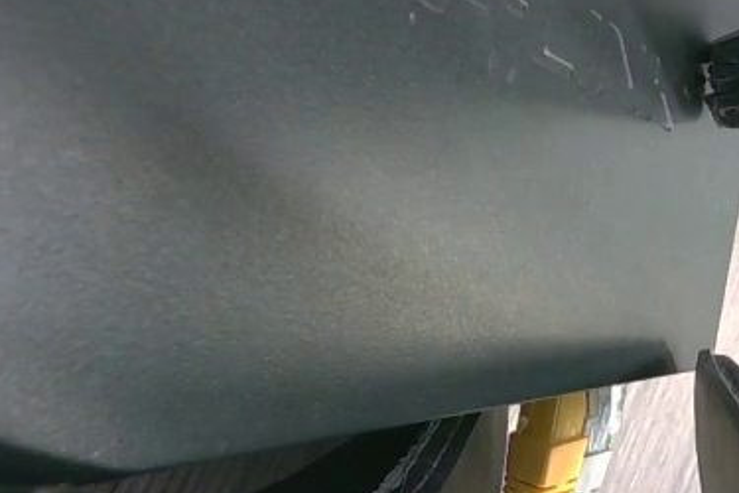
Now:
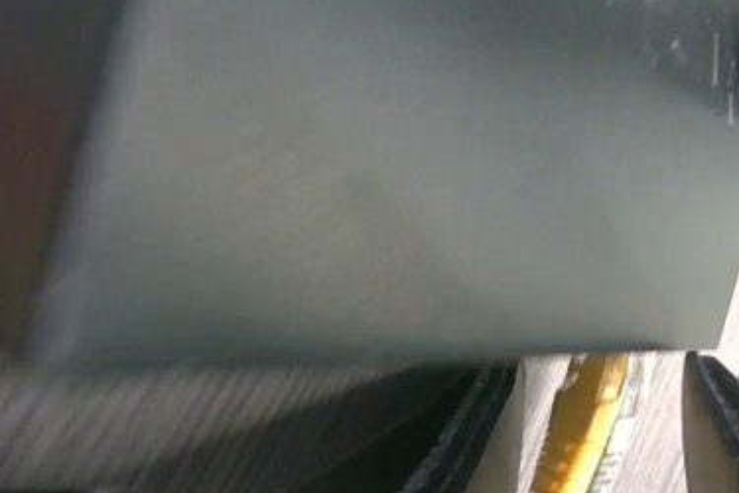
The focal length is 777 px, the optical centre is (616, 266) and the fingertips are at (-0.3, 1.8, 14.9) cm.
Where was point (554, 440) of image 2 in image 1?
[511, 489]
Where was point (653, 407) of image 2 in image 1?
[646, 421]
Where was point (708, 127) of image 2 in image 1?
[639, 132]
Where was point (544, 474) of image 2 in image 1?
out of view
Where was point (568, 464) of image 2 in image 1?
out of view
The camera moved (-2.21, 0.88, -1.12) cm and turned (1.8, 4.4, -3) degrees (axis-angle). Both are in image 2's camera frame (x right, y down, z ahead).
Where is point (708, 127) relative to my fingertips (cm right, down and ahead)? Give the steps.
Match in image 1: (639, 132)
Lens distortion: small
Corrected for the turn = (639, 132) rotated by (-1.8, -4.4, 3) degrees = (586, 157)
Parallax in x = 586 - 708 = -122 px
Pixels from centre = 586 - 616 = -30 px
Depth = (focal length * move right - pixels from centre * move ahead) / parallax = (777 * (-2.21) - (-30) * (-1.12)) / (-122) = (-1717.17 - 33.6) / (-122) = -1750.77 / (-122) = 14.4 cm
Right of the camera = (x - centre x) * depth / focal length = (708 - 616) * 14.4 / 777 = 1.7 cm
Down from the camera = (y - centre y) * depth / focal length = (127 - 266) * 14.4 / 777 = -2.6 cm
Offset = (right, down, depth) - fingertips = (1.7, -2.6, 14.4) - (-0.3, 1.8, 14.9) = (2.0, -4.4, -0.5) cm
Is that point where the fingertips would close? no
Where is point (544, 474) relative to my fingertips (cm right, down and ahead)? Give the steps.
Match in image 1: out of view, so can't triangulate
Depth by eye ~ 15.3 cm
Right of the camera = (x - centre x) * depth / focal length = (544 - 616) * 15.3 / 777 = -1.4 cm
Down from the camera = (y - centre y) * depth / focal length = (474 - 266) * 15.3 / 777 = 4.1 cm
Offset = (right, down, depth) - fingertips = (-1.4, 4.1, 15.3) - (-0.3, 1.8, 14.9) = (-1.1, 2.3, 0.4) cm
Is that point where the fingertips would close? maybe
